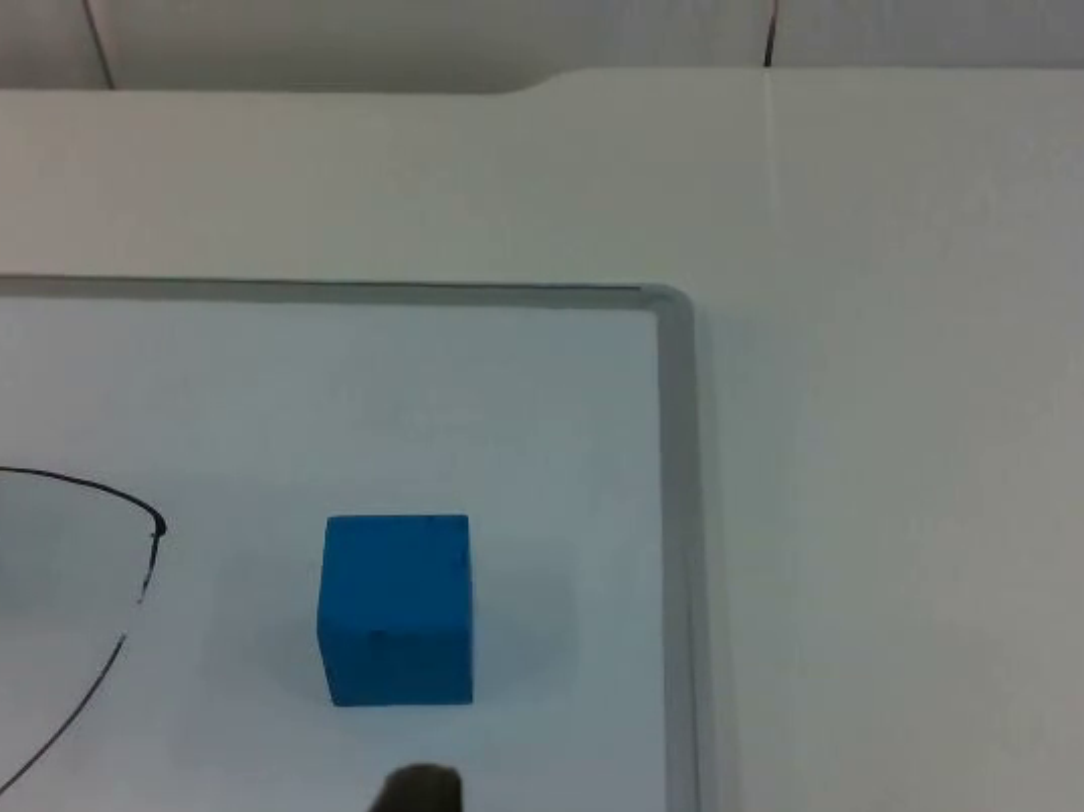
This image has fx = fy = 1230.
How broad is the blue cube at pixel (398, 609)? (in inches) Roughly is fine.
2 in
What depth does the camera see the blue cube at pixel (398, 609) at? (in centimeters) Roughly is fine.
39 cm
